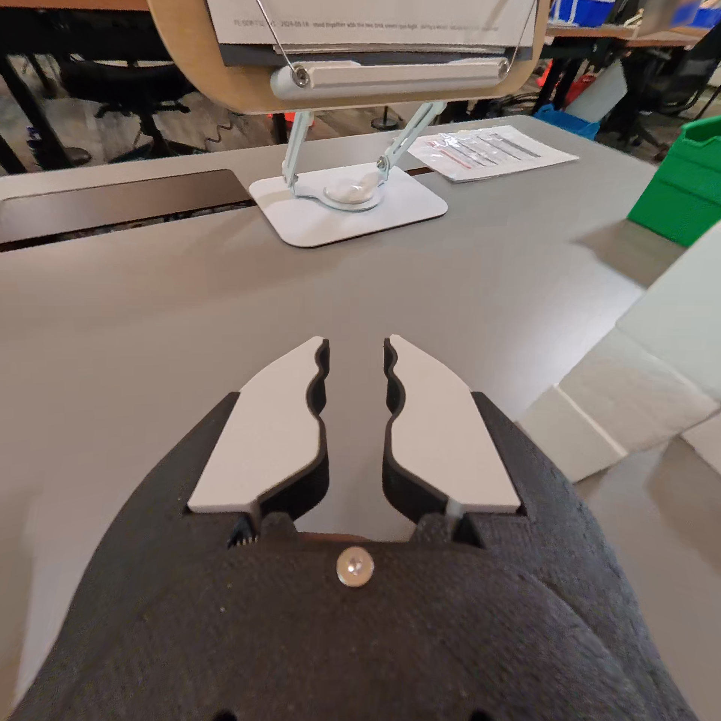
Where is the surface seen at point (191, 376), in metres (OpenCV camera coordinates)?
(-0.123, 0.012, 0.221)

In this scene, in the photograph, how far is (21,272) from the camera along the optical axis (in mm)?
272

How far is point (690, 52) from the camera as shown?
6.775ft

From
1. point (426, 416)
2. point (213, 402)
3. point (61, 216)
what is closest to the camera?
point (426, 416)

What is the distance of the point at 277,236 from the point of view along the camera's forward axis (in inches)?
13.27

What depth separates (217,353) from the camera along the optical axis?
0.235 m

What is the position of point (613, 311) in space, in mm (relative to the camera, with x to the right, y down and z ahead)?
(249, -49, 299)

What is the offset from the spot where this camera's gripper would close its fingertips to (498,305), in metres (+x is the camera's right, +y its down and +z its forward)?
(0.134, -0.044, 0.148)

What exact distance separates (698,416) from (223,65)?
324mm

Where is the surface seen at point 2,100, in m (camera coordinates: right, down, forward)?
(-2.866, -2.079, 2.419)

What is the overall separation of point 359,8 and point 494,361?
0.274 meters

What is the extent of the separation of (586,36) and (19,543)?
331.5 centimetres

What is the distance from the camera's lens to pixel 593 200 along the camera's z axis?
0.447 meters

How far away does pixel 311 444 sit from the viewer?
3.01 inches

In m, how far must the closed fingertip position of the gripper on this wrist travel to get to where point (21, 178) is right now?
0.520

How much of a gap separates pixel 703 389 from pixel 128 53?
1.919 m

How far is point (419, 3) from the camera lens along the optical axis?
227mm

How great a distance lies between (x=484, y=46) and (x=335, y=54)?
14.2 centimetres

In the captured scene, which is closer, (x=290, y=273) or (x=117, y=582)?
(x=117, y=582)

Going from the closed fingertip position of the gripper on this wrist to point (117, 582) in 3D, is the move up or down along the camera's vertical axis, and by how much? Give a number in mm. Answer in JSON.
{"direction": "down", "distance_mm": 47}

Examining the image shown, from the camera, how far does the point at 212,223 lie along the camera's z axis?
34.3cm

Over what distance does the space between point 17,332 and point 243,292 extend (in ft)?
0.553

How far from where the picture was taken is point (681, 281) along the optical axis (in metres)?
0.116

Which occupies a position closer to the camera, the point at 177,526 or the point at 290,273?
the point at 177,526

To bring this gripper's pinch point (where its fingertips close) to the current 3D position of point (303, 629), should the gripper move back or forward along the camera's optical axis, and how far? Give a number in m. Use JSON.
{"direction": "back", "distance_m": 0.101}

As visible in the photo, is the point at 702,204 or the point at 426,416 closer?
the point at 426,416

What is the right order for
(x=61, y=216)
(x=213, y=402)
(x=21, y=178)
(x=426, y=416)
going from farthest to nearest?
(x=21, y=178)
(x=61, y=216)
(x=213, y=402)
(x=426, y=416)
